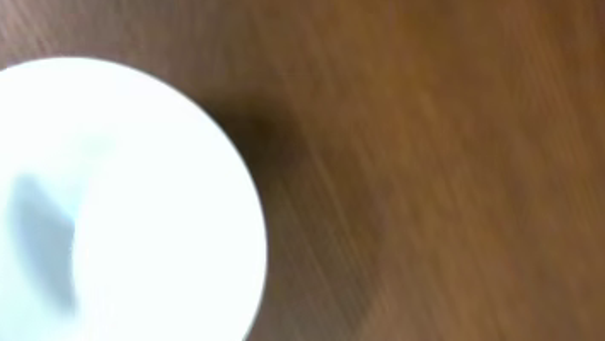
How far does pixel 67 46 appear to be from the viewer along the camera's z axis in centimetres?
21.3

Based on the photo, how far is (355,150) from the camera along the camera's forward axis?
0.705ft

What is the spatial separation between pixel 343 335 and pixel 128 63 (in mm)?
136

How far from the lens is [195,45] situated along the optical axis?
21.2cm

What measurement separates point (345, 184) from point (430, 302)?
2.31 inches

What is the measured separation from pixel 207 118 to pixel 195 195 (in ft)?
0.104

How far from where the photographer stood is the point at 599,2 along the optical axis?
209 mm

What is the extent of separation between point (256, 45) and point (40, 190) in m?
0.102

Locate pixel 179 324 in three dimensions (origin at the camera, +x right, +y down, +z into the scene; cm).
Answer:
(-4.9, 6.1, 21.3)

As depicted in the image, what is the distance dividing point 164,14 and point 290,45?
4.9cm

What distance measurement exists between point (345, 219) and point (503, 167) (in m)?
0.063

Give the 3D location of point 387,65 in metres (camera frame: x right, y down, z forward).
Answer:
(0.032, -0.039, 0.212)

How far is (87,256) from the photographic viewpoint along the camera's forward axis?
0.218m

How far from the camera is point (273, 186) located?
217mm

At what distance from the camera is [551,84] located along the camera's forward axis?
0.212 metres

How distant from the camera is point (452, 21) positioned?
0.210 metres

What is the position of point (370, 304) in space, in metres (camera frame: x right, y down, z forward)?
(0.027, 0.054, 0.221)

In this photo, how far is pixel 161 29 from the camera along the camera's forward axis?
0.695 feet
